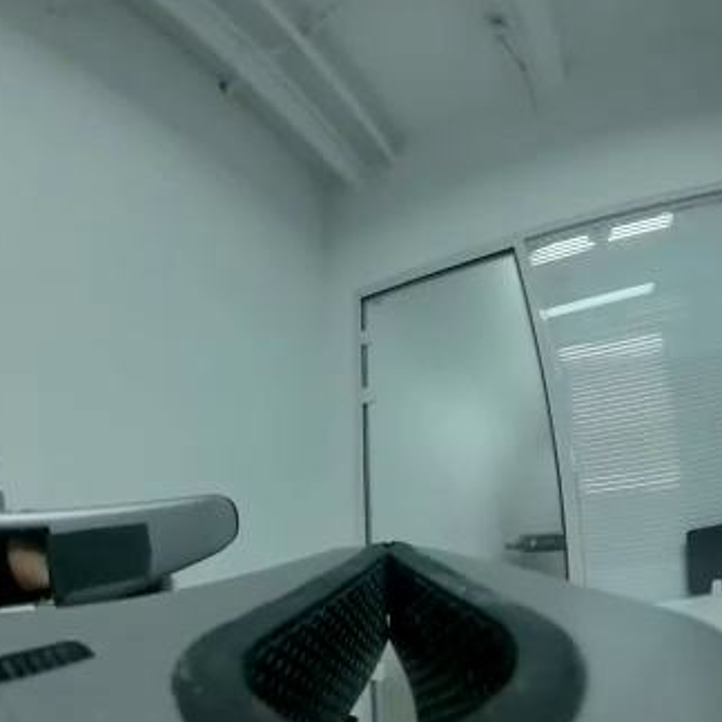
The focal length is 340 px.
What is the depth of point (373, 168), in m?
2.173
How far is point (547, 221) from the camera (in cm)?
150.6
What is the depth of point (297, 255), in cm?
188.1
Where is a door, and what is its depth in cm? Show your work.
Location: (449, 428)
Endpoints: (363, 427), (547, 411)
Span in the image = √((547 − 363)² + (427 − 411)²) = 185 px
Physical span ≈ 88.3 cm
Distance = focal length × physical span / span in the image = 340 × 88.3 / 185 = 162.3 cm
